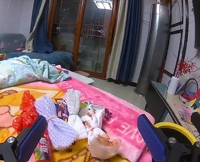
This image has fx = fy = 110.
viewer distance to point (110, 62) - 225.9 cm
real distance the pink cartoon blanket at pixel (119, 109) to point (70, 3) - 286.9 cm
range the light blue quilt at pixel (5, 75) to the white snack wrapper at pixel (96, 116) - 46.5 cm
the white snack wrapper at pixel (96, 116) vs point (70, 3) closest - the white snack wrapper at pixel (96, 116)
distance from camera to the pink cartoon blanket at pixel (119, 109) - 41.1 cm
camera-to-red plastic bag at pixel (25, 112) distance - 22.3 cm
